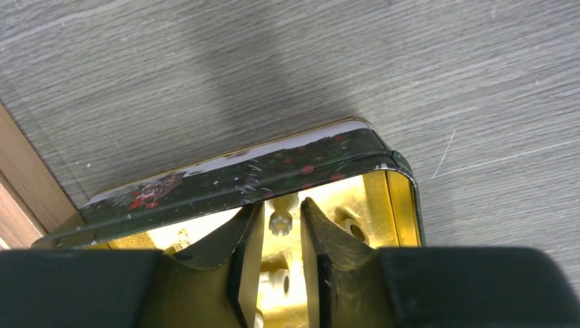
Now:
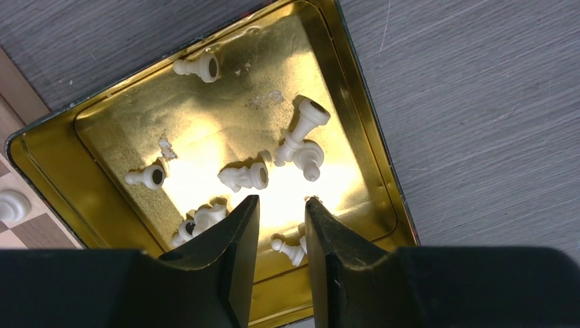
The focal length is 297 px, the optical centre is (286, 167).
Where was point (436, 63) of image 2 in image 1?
[488, 195]
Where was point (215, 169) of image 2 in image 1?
hidden
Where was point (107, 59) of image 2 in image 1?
[132, 149]
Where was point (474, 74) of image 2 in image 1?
[526, 210]
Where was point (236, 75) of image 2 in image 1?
hidden
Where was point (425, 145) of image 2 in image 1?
hidden
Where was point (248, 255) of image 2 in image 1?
on the gripper
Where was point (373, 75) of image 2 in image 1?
[420, 199]
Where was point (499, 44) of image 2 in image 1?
[559, 187]
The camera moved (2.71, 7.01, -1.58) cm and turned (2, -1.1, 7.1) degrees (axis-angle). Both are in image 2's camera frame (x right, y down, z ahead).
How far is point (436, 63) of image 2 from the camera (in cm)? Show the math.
Match in image 1: (488, 195)
Lens distortion: small
Without the rotation = (488, 195) rotated by (-2, 1.1, -7.1) degrees = (500, 180)
Shift in y = 180 − 63 = 117 px
Pixels from centre = 180 − 167 = 13 px
Depth = (focal length × move down − pixels from centre × move ahead) ÷ shift = (297 × 7.01 − 13 × (-1.58)) ÷ 117 = (2081.97 − (-20.54)) ÷ 117 = 2102.51 ÷ 117 = 18.0 cm
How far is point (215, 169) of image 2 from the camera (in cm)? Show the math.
Match in image 1: hidden, so can't triangulate
Estimated depth ≈ 19.8 cm
